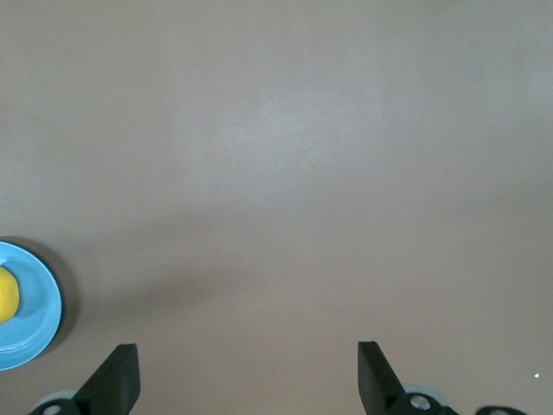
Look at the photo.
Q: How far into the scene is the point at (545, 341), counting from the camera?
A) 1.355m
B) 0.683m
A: B)
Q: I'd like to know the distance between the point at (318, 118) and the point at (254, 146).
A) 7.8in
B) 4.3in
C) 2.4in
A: B)
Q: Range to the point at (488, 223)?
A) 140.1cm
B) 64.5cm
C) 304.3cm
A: B)
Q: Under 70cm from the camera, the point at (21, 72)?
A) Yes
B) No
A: A)
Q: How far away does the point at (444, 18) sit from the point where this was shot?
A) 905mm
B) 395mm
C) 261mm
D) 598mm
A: D)
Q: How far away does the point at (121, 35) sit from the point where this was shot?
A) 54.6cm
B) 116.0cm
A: A)
